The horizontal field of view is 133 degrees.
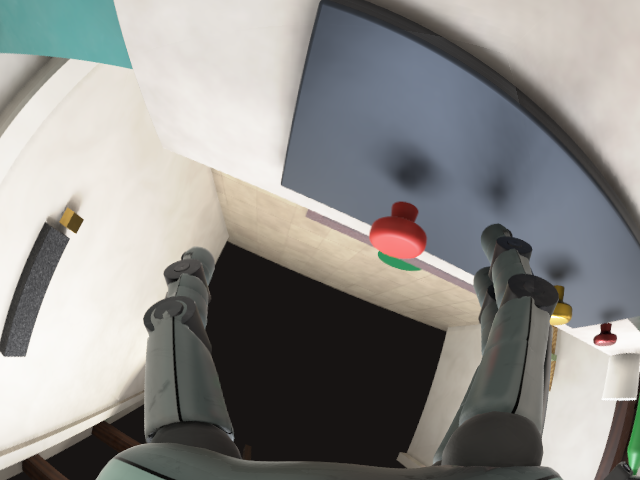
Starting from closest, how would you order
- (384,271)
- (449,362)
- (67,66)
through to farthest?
(67,66) < (384,271) < (449,362)

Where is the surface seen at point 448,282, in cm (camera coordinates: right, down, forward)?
(125.5, 41.5, 246.2)

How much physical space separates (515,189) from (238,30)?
0.15 meters

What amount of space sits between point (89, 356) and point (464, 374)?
4086mm

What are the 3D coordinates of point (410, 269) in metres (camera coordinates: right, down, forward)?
(0.865, 0.282, 2.519)

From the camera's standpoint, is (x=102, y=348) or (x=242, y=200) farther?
(x=242, y=200)

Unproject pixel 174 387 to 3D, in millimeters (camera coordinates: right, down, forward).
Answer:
(-34, 35, 52)

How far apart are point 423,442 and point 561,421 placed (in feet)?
7.03

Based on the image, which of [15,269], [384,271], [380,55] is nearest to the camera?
[380,55]

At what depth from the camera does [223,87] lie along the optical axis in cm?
13.4

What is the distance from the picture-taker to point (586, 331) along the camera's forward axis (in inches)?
9.19

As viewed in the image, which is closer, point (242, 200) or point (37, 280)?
point (37, 280)

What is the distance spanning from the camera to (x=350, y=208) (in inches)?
7.01

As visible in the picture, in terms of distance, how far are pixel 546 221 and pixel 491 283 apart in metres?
0.05

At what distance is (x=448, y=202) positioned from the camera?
5.29 inches

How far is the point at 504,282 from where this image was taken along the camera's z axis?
0.07 meters

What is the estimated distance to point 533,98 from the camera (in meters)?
0.07

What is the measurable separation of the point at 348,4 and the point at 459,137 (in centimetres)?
6.6

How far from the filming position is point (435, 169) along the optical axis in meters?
0.12

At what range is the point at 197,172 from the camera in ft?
6.31

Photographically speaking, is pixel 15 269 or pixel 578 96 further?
pixel 15 269

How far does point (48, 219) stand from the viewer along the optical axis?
2.227 ft

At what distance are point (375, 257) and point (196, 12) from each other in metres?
2.56
